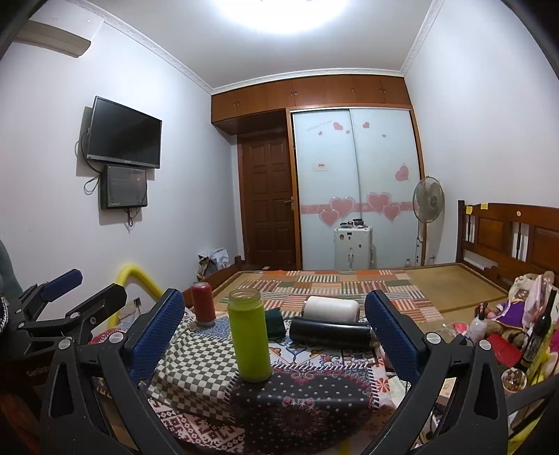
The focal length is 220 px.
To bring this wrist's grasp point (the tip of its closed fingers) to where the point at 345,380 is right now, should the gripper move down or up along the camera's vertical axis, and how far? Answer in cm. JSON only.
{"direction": "down", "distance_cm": 23.7}

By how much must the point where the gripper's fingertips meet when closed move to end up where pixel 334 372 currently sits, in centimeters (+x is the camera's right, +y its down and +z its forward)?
(11.7, 23.6, 21.4)

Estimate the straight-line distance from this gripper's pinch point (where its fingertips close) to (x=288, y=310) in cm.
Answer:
96.9

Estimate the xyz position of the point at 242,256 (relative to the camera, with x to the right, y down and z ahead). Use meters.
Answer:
(-0.478, 0.380, 3.352)

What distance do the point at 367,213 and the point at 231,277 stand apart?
5.248 feet

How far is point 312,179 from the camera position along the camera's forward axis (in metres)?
2.37

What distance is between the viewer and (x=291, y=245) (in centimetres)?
311.1

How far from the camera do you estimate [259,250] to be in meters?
3.26

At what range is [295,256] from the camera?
10.145 feet

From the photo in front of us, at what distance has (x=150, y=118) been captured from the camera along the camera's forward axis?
136.8 centimetres

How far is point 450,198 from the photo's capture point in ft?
4.78

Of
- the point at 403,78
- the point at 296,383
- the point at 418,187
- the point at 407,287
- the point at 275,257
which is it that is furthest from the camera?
the point at 275,257

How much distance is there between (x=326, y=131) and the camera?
224.9cm

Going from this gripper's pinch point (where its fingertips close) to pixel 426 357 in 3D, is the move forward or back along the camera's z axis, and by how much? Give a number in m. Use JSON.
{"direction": "back", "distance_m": 0.070}

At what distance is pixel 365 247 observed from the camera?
1.91 m

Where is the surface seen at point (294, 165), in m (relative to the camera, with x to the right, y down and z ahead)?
(0.236, -0.759, 2.368)

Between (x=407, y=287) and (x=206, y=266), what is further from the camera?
(x=206, y=266)

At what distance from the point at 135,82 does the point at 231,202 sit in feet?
7.20

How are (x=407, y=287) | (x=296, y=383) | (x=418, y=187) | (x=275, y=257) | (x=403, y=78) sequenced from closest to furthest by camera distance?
(x=296, y=383), (x=407, y=287), (x=418, y=187), (x=403, y=78), (x=275, y=257)

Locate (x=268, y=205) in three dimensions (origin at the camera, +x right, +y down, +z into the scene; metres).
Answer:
(-0.079, -0.385, 3.150)

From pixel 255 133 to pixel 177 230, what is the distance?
2.00 metres

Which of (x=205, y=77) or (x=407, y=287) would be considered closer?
(x=407, y=287)

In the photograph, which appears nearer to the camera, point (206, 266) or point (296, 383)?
point (296, 383)

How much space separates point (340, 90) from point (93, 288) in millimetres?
3016

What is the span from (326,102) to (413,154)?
1.19 metres

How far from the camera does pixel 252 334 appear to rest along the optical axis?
327 mm

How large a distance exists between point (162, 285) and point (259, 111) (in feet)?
7.25
